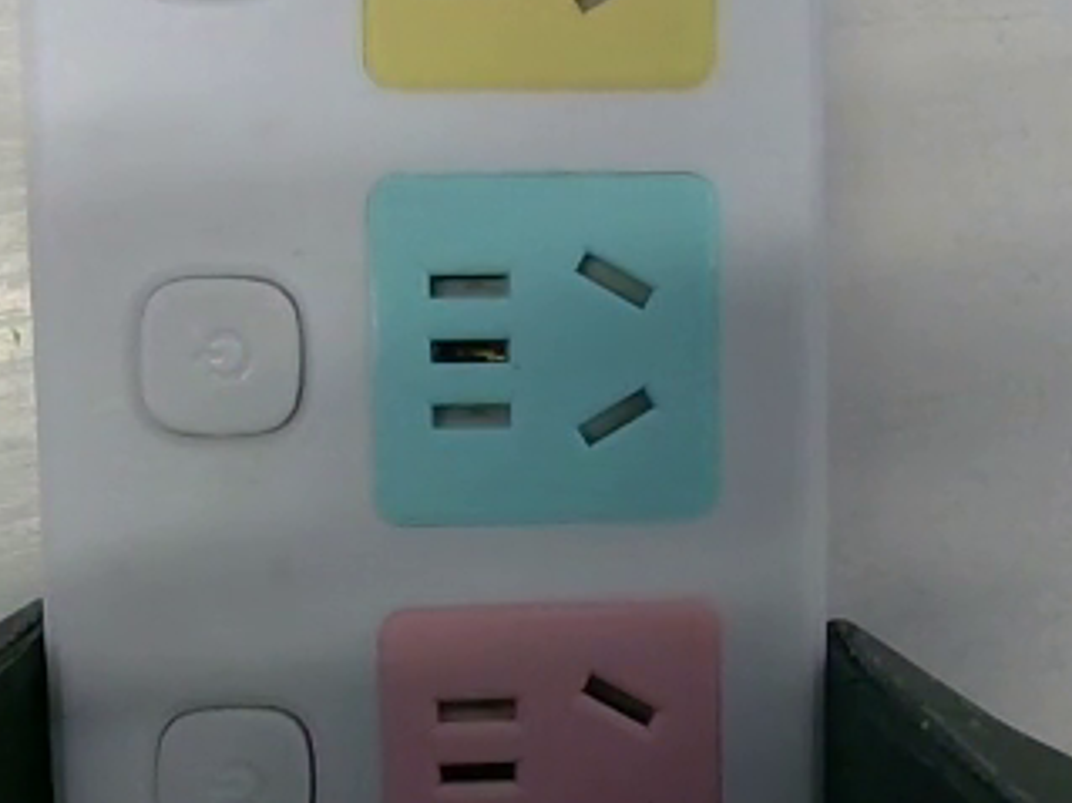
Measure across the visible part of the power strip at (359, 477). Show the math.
Actual size ≈ 7.4 cm
Edge pixels: (45, 477), (821, 477)
Size in pixels = 821 - 45 = 776 px
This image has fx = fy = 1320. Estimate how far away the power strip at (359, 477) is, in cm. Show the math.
Depth = focal length * actual size / size in pixels = 1320 * 7.4 / 776 = 12.6 cm
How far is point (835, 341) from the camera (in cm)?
17.0
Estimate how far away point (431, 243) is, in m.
0.123
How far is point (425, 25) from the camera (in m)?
0.121
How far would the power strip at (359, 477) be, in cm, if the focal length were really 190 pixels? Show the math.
Depth = focal length * actual size / size in pixels = 190 * 7.4 / 776 = 1.8 cm
